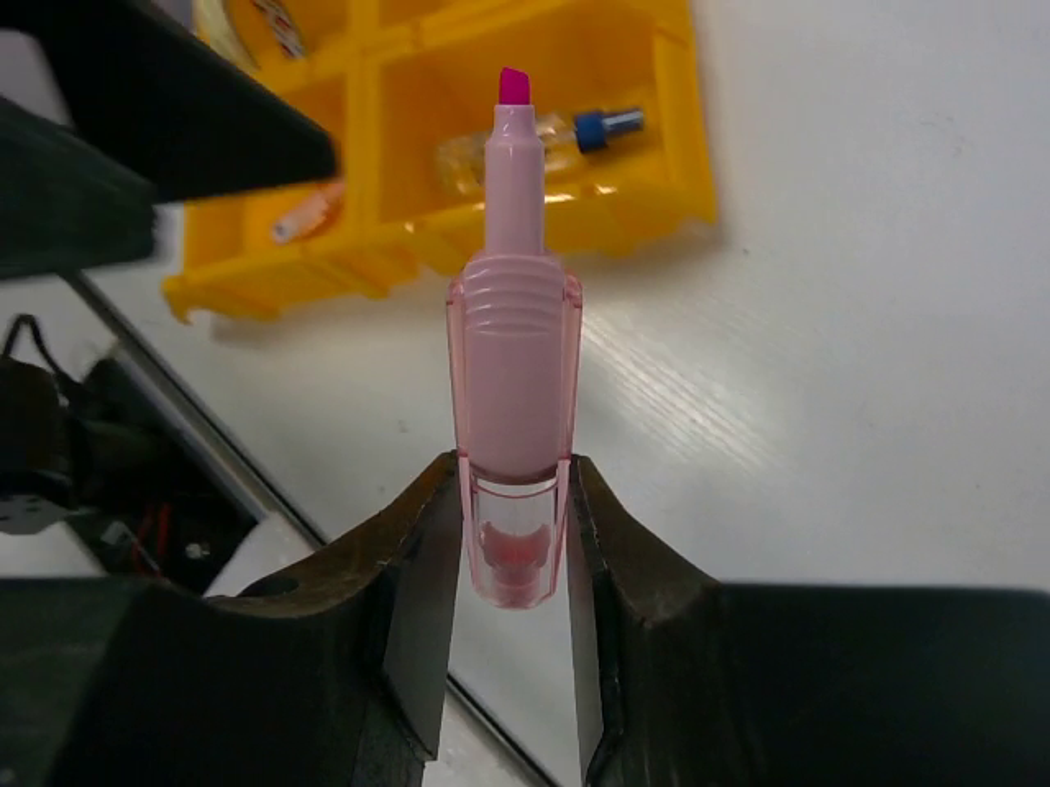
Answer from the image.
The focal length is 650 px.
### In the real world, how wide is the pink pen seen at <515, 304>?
2.6 cm

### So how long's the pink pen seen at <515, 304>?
11.6 cm

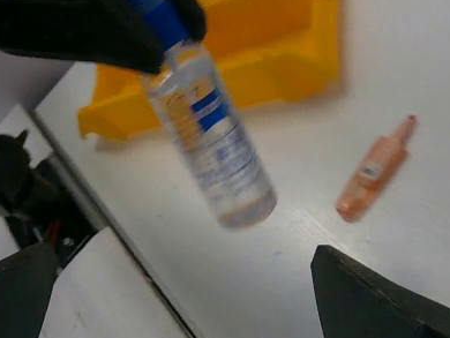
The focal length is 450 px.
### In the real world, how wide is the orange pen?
2.8 cm

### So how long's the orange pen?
11.3 cm

